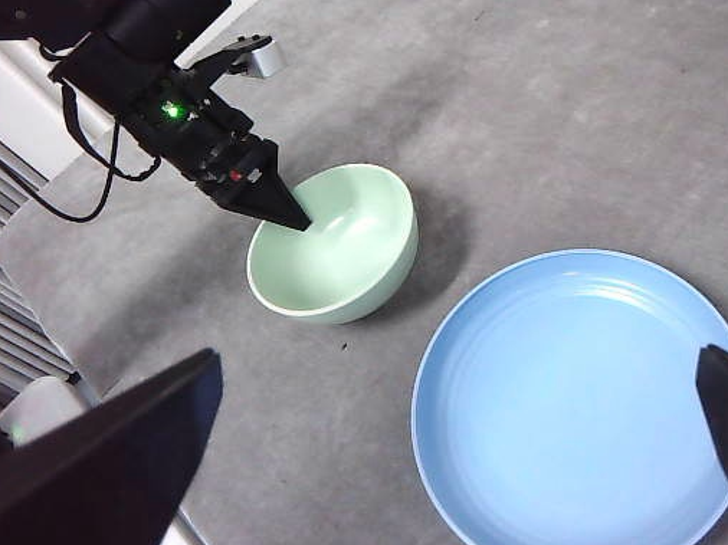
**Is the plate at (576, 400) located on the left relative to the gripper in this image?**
No

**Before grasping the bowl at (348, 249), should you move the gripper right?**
No

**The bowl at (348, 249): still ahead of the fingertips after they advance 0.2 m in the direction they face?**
Yes

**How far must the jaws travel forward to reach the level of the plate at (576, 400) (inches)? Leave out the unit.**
8.7

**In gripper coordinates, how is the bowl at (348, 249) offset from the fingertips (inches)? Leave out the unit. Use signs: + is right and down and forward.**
[-3.5, 5.6, 14.5]

